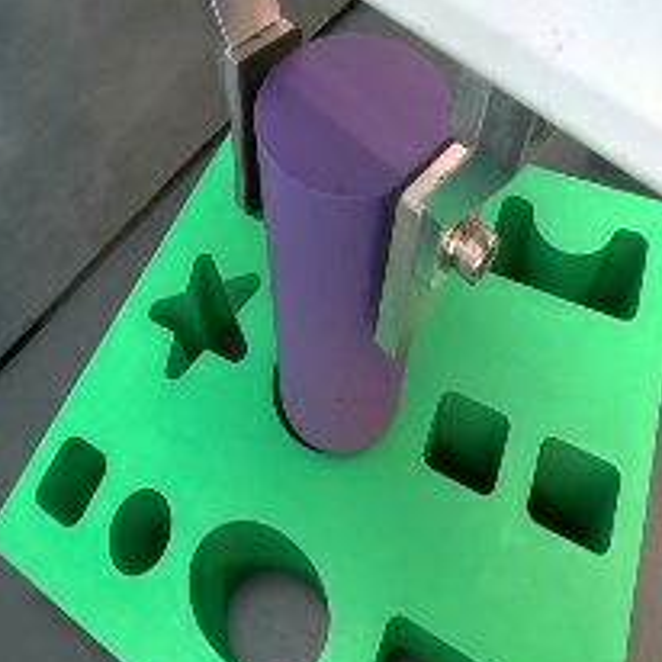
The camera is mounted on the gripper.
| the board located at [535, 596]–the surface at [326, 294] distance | 107 millimeters |
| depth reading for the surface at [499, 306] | 221 millimeters |
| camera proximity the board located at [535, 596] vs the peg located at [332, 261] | the peg |
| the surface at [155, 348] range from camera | 232 millimeters |
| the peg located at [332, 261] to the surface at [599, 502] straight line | 140 millimeters |
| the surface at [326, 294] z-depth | 138 millimeters |
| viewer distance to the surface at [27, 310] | 305 millimeters |
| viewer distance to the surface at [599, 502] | 200 millimeters |
